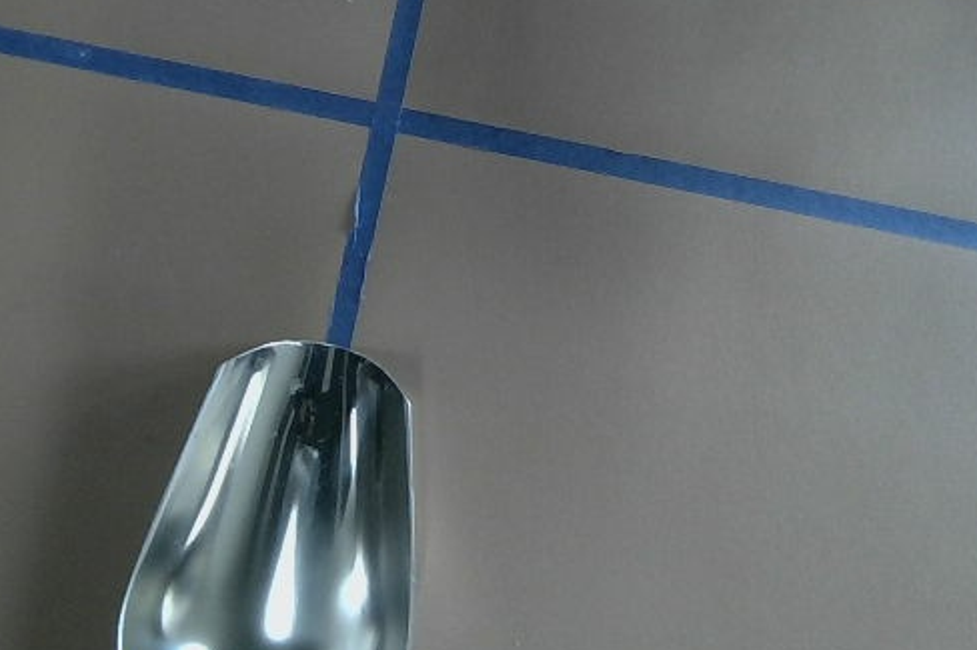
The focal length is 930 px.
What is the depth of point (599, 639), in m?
0.348
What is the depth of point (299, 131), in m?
0.352
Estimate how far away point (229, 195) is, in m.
0.352
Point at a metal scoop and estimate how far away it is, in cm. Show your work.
Position in the image: (263, 623)
Edges: (139, 558), (411, 558)
Apparent size = 411 - 139 = 272 px
True size ≈ 9.4 cm
Depth = focal length * true size / apparent size = 930 * 9.4 / 272 = 32.1 cm
